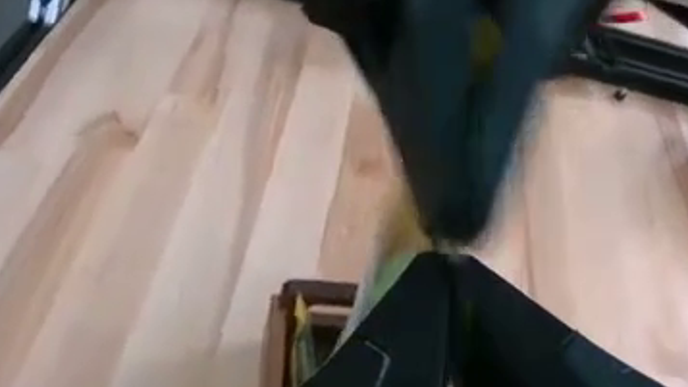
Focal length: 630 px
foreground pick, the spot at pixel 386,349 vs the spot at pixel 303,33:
The spot at pixel 386,349.
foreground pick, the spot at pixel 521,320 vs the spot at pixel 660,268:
The spot at pixel 521,320.
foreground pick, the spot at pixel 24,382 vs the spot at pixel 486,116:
The spot at pixel 486,116.
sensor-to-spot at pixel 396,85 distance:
0.117 m.
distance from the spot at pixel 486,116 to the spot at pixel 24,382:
0.300 m.
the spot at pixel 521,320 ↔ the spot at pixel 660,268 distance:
0.422 m.
